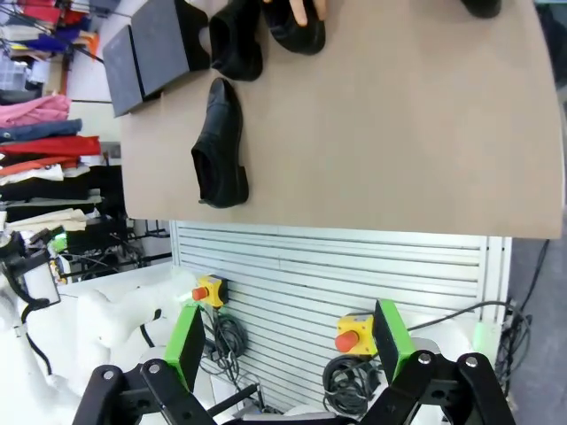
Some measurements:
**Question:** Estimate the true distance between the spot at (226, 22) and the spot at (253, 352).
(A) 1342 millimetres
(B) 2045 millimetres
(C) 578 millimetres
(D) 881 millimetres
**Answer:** D

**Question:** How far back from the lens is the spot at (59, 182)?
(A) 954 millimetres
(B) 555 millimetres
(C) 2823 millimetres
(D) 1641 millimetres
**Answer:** D

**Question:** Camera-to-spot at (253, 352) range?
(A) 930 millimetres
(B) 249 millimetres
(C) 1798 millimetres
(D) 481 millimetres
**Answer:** A

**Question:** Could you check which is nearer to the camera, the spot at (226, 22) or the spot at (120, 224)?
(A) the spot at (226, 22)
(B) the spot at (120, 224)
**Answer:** A

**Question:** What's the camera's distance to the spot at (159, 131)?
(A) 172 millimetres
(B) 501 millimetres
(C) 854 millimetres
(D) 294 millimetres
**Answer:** C

